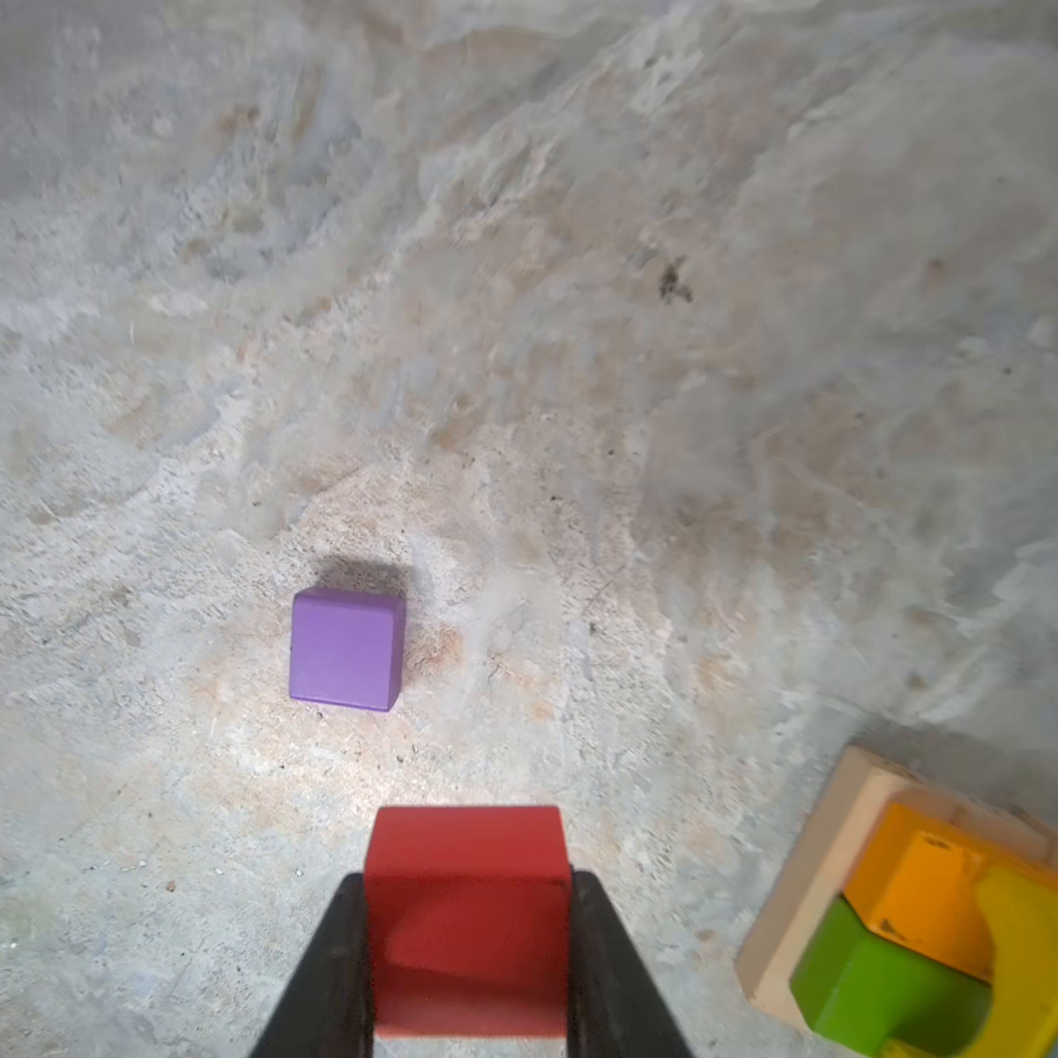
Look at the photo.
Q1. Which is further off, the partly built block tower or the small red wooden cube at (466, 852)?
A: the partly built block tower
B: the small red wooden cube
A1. A

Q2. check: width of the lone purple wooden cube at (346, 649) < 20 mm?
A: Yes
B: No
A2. B

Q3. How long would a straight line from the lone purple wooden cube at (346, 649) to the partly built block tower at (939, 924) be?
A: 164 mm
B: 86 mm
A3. A

